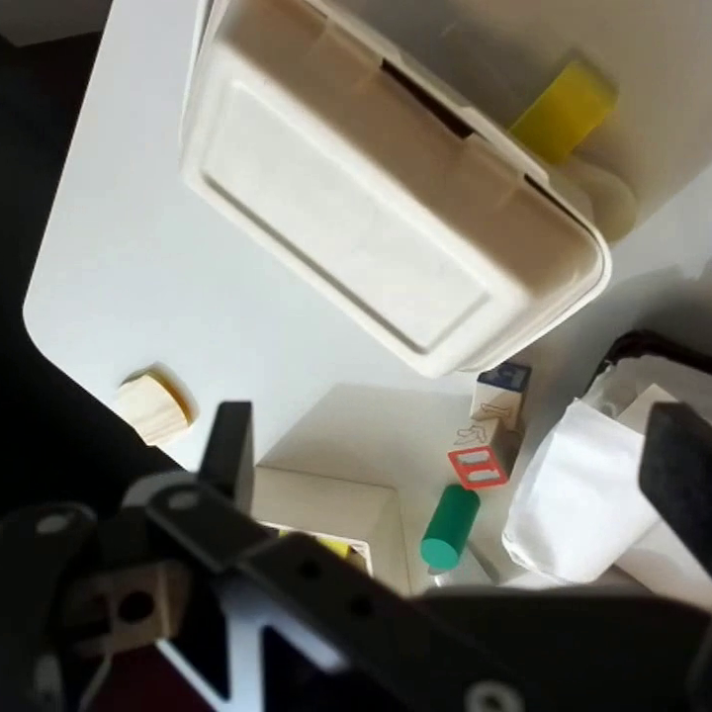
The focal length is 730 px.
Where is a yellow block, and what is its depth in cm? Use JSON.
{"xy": [574, 105], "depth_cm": 35.9}
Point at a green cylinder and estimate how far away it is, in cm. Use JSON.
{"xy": [450, 525], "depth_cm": 48.6}
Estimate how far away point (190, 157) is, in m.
0.406
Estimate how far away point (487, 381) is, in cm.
46.2
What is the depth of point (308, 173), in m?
0.366
